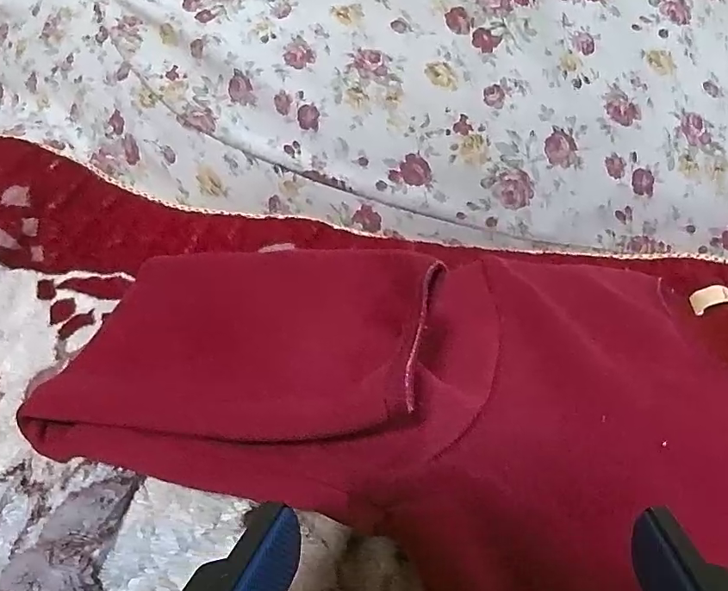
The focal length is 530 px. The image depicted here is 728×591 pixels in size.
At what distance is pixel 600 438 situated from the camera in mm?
177

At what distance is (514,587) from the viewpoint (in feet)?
0.417

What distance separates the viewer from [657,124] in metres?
0.345

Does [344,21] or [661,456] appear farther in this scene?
[344,21]

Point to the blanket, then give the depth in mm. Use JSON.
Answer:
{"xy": [41, 509], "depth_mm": 182}

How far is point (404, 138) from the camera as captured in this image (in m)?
0.390

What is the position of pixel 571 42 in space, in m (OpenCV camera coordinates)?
(0.147, -0.201, 0.355)

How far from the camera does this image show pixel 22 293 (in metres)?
0.334

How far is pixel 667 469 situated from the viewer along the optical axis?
0.541ft

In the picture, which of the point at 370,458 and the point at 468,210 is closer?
the point at 370,458

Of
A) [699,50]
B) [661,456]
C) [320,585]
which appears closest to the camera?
[320,585]

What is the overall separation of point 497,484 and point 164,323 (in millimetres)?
161

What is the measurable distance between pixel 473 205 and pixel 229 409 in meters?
0.267

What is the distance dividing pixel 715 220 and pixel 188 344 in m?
0.377

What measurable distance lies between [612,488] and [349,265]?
0.129 meters

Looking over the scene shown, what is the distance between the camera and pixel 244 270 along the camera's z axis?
0.237 meters

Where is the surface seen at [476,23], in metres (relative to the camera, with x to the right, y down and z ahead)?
(0.077, -0.217, 0.374)

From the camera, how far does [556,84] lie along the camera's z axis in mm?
362
